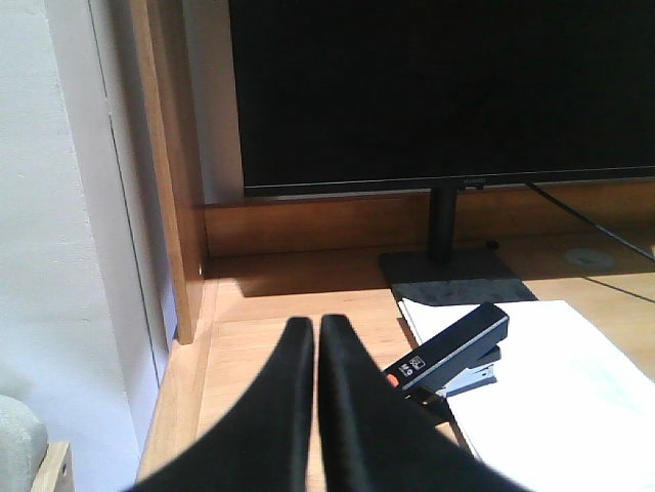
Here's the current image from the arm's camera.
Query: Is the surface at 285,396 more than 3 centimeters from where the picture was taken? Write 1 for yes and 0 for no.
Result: 1
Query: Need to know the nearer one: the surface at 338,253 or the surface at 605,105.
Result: The surface at 605,105.
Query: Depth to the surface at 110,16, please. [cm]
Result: 55.0 centimeters.
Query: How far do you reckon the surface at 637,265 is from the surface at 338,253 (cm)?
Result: 41.6 centimeters.
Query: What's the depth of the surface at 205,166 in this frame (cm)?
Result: 72.9 centimeters.
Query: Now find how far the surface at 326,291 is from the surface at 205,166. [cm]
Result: 25.2 centimeters.
